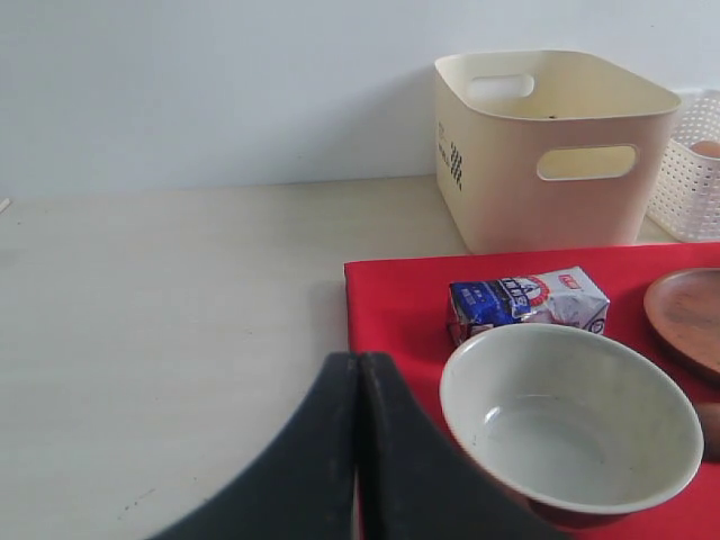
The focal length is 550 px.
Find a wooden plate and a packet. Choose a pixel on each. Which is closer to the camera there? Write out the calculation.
Wooden plate: pixel (683, 298), depth ≈ 41.6 cm
Packet: pixel (564, 297), depth ≈ 35.7 cm
Depths: 35.7 < 41.6
Closer to the camera: packet
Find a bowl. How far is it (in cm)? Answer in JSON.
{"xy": [570, 419], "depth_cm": 32.0}
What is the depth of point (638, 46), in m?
0.62
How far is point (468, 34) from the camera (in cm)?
59.7
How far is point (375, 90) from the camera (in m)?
0.62
